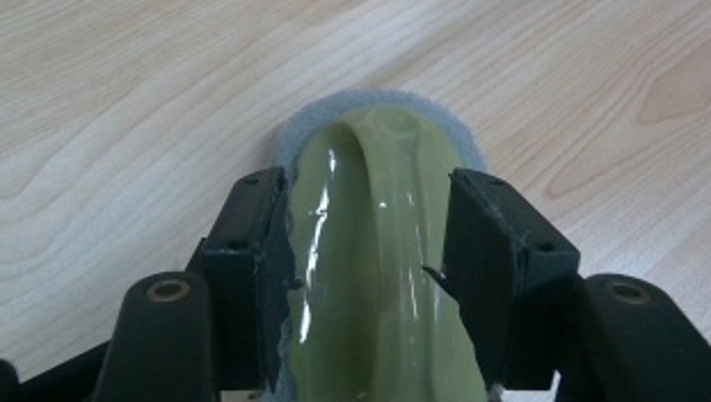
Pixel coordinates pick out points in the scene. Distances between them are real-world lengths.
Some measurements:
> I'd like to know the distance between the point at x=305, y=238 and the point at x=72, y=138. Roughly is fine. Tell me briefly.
Looks like 108 mm.
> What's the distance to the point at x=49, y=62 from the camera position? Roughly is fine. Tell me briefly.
That's 194 mm.
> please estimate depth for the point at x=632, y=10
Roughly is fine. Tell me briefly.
Roughly 239 mm.
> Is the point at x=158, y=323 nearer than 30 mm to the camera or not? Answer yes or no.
No.
